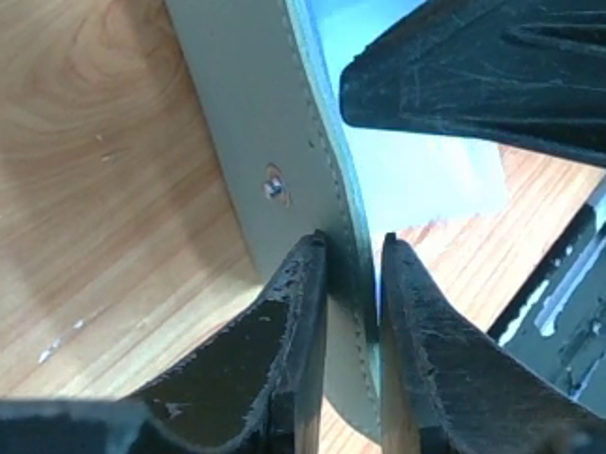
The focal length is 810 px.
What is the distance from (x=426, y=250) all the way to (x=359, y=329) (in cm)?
13.3

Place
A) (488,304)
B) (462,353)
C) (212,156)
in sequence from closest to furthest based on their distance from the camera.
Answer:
(462,353) → (212,156) → (488,304)

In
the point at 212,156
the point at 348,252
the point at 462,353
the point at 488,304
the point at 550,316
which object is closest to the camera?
the point at 462,353

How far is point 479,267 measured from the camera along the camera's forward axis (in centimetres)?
30.1

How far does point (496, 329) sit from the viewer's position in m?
0.32

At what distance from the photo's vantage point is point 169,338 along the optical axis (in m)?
0.21

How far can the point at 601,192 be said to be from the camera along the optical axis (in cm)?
36.2

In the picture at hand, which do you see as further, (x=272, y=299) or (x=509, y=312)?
(x=509, y=312)

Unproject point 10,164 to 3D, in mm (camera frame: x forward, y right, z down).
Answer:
(174, -61, -13)

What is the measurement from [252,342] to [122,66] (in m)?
0.11

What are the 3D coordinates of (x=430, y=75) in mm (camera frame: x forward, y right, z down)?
(147, 24, -28)

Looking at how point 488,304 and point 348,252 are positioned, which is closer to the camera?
point 348,252

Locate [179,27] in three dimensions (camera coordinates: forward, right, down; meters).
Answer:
(0.183, -0.028, -0.045)

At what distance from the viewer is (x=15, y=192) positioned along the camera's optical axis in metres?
0.17

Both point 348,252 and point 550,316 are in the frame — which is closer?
point 348,252

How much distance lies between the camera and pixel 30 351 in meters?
0.18

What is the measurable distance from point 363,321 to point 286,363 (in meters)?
0.06

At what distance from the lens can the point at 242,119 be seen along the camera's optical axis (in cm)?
17.1

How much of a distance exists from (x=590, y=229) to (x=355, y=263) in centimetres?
24.7

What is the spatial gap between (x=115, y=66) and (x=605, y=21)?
10.7 centimetres

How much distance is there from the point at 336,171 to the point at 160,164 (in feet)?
0.24

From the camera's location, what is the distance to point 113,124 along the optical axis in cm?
18.8

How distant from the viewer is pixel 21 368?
0.18m
